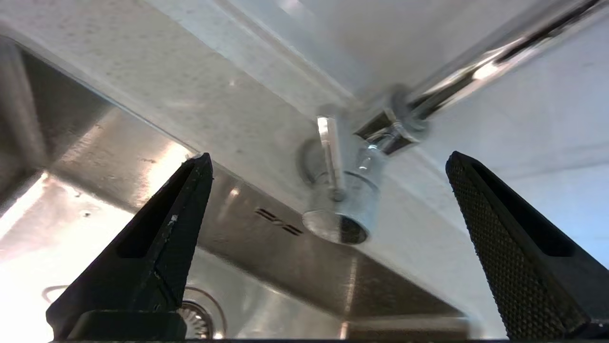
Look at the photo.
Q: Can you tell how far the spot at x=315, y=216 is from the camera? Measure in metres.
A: 0.202 m
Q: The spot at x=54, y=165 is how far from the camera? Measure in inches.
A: 13.5 in
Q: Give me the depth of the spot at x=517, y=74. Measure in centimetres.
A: 23.2 cm
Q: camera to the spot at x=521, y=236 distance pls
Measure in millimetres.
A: 78 mm
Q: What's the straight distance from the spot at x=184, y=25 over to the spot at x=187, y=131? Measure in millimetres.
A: 103 mm
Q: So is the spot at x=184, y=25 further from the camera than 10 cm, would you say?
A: yep
